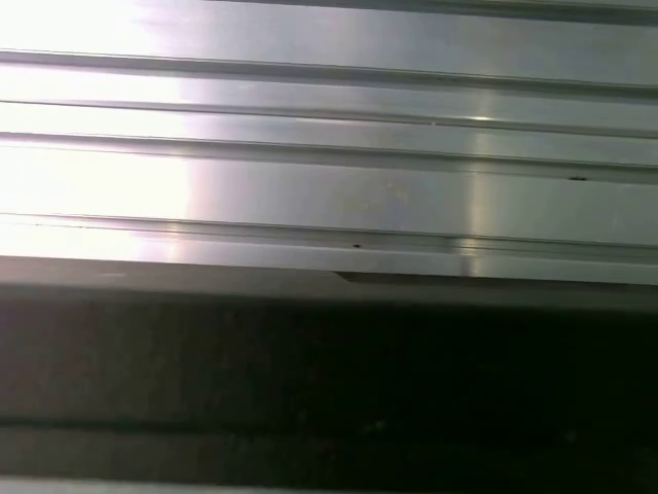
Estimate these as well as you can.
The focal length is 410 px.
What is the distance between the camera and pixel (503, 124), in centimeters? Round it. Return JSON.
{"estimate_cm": 20}
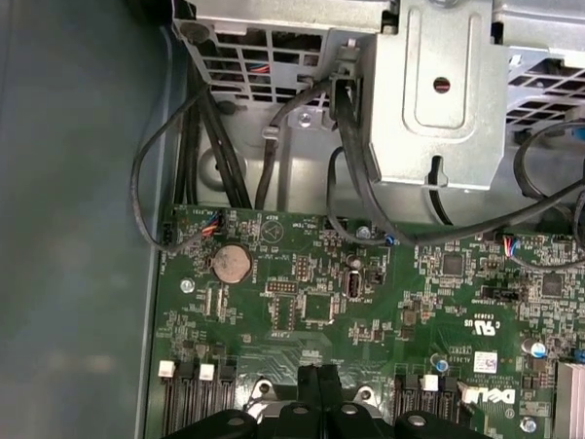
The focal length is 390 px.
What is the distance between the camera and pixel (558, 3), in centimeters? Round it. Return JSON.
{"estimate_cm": 14}
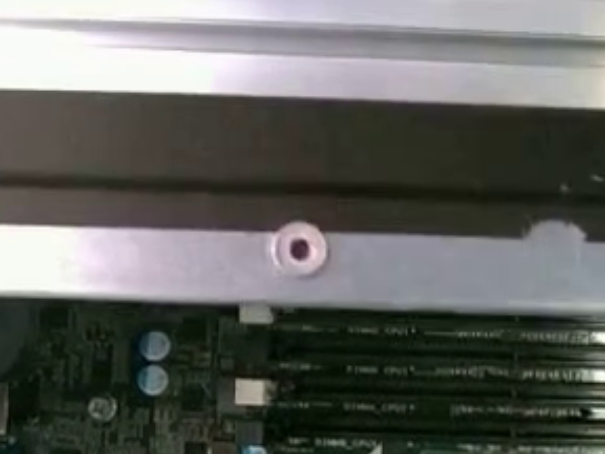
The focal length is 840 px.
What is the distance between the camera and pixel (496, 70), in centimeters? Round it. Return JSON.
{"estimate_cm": 25}
